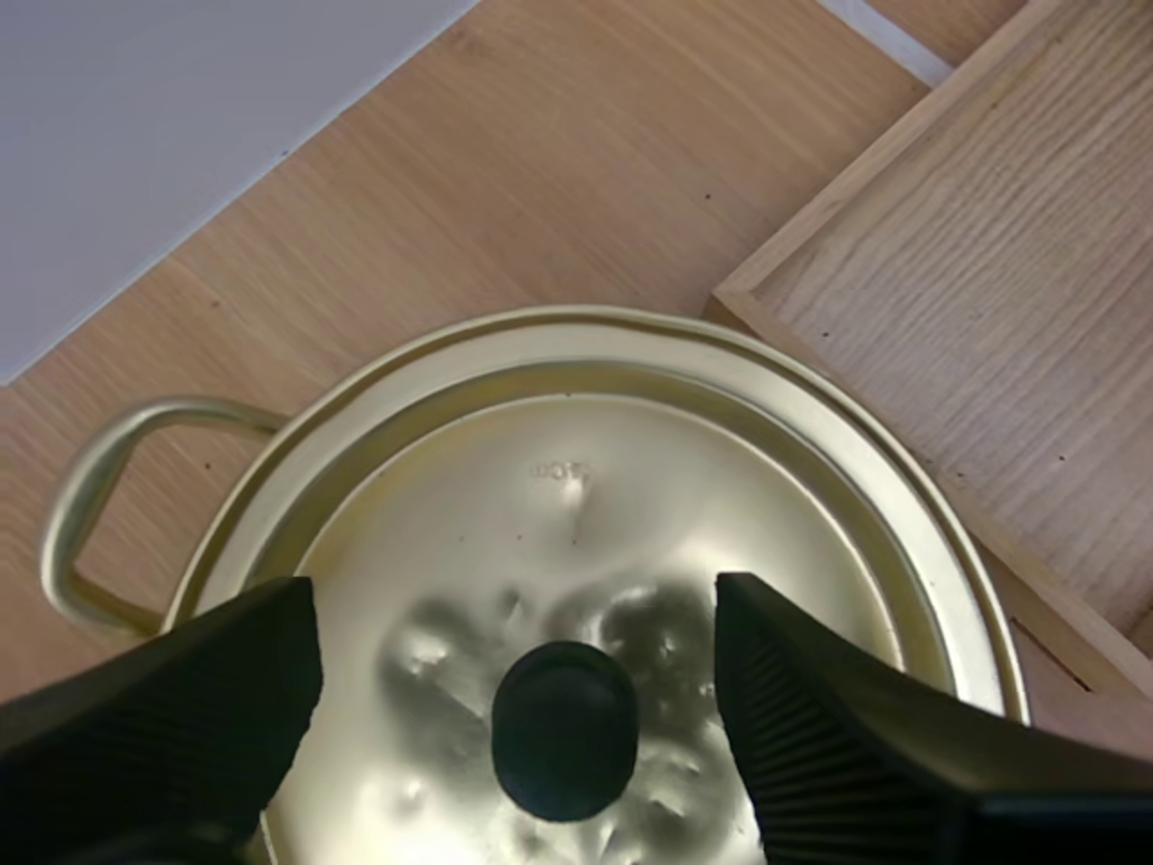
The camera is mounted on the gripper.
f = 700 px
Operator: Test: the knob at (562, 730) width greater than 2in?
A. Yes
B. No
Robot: B
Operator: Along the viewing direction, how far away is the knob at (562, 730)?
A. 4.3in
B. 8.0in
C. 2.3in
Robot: A
